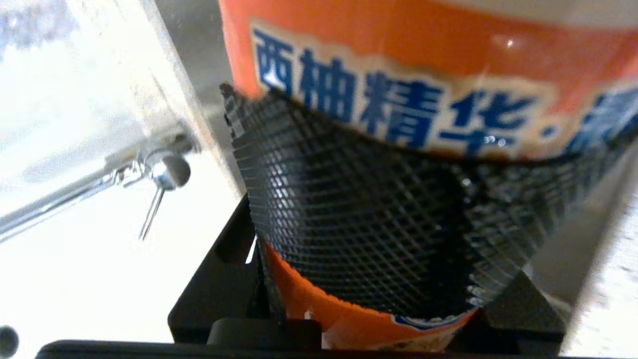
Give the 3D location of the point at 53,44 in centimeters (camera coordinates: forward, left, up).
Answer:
(37.4, 31.2, 16.3)

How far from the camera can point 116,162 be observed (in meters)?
0.397

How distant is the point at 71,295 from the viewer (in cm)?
46.6

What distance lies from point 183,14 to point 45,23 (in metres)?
0.162

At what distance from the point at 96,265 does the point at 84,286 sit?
1.41 inches

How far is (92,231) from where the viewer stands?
458mm

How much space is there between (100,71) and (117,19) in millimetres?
68

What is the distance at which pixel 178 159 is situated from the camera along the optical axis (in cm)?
38.4

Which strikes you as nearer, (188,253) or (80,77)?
(80,77)

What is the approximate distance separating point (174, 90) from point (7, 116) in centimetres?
18.2

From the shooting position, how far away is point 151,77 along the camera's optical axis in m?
0.438

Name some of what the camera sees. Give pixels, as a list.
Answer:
- orange detergent bottle (398, 64)

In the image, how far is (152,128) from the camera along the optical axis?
1.493 ft

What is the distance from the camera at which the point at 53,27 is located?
37.0 centimetres

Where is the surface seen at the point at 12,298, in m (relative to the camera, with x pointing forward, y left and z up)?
(0.416, 0.399, -0.149)

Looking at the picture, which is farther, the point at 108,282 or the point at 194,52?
the point at 108,282

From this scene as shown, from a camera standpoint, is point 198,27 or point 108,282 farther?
point 108,282

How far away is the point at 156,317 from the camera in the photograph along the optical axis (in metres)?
0.571
